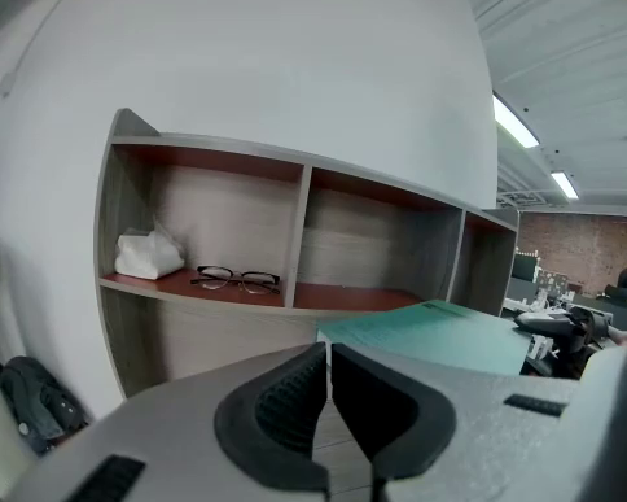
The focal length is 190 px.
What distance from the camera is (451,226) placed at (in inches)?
13.26

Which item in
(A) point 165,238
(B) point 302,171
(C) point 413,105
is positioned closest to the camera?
(B) point 302,171

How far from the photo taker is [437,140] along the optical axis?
41.9cm

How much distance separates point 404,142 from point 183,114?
1.607 ft

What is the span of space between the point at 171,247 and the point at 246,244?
0.142 metres

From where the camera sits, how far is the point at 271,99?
33.6 cm

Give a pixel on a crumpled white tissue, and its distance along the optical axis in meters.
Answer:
[149,254], 0.257 meters

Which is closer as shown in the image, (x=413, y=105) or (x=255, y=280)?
(x=255, y=280)

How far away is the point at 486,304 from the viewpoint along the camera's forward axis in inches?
16.85

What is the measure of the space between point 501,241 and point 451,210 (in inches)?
9.92

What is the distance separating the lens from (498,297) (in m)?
0.397

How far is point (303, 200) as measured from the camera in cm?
25.7

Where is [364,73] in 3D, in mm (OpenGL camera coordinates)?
(116, 424, -359)

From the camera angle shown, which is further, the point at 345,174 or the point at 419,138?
the point at 419,138

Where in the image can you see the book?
[451,334]

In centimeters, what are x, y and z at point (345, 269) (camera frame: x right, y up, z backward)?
(6.9, -4.0, -42.2)

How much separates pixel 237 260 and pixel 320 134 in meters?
0.305

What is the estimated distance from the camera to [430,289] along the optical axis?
37.5 cm

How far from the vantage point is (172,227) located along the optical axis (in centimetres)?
34.1
